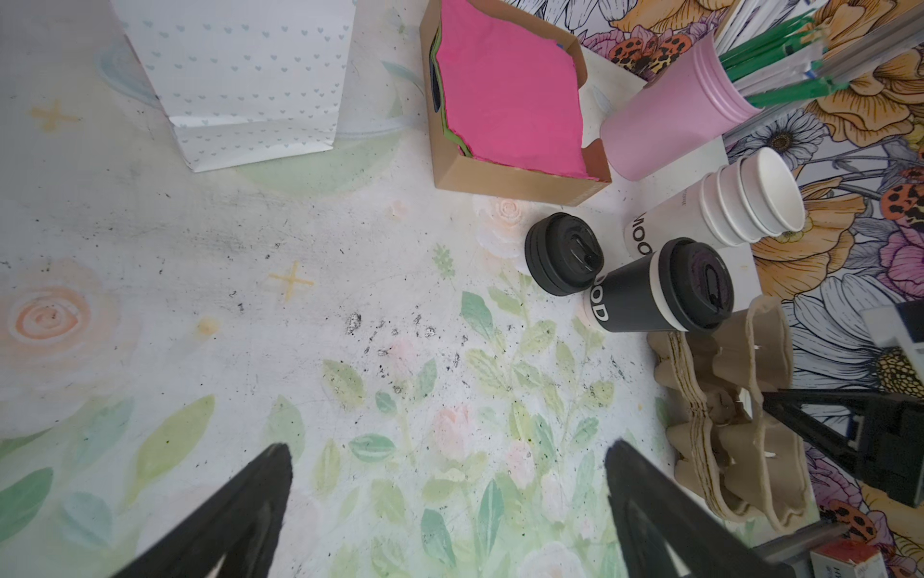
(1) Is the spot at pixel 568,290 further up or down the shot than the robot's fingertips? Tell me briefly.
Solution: In the shot, the spot at pixel 568,290 appears further up.
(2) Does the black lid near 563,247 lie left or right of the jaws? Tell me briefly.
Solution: From what I can see, right.
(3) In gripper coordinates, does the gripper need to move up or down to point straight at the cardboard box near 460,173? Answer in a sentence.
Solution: You'd move up.
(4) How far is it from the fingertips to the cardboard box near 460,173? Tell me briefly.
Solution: 27.0 cm from the fingertips.
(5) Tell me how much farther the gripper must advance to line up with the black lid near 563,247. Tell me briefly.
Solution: Close to 26.5 cm.
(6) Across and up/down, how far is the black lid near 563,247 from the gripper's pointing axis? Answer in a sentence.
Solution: Go 12.0 cm to the right and 4.1 cm down.
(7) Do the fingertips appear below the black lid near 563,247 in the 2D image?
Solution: Yes.
